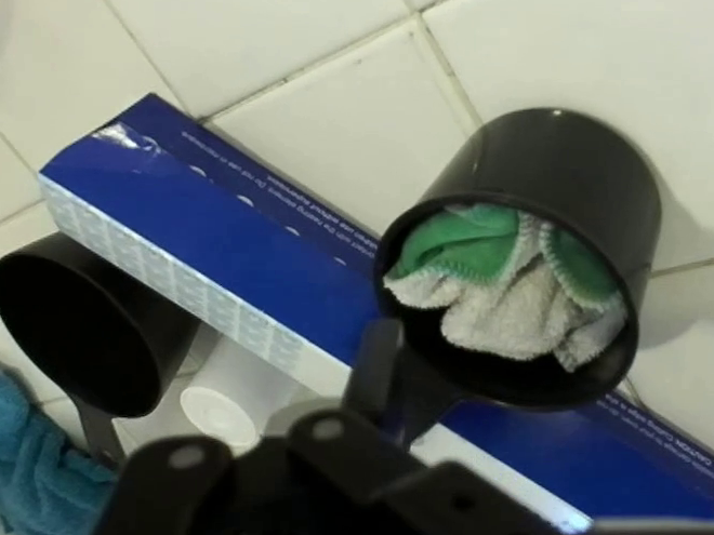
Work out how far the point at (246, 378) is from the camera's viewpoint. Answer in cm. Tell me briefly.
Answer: The distance between the lens and the point at (246, 378) is 36.1cm.
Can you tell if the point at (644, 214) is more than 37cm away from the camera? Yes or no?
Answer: No.
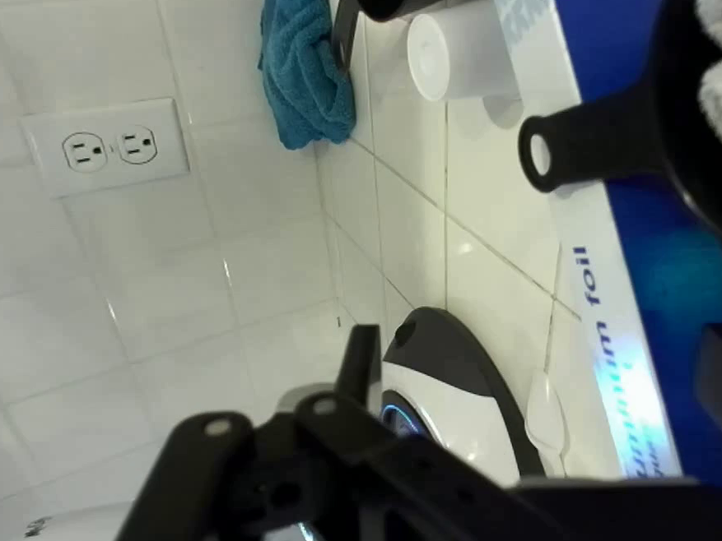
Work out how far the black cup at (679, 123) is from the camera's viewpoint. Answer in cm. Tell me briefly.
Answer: The distance between the lens and the black cup at (679, 123) is 13.7cm.
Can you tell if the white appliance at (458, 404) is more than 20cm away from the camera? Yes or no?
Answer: Yes.
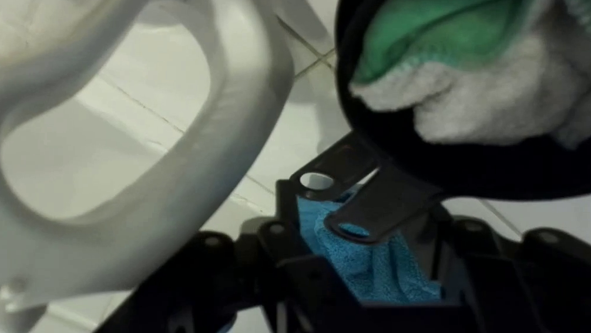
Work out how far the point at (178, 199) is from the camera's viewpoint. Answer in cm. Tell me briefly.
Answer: The distance between the lens and the point at (178, 199) is 10.6cm.
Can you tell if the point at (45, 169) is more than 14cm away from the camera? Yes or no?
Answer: Yes.
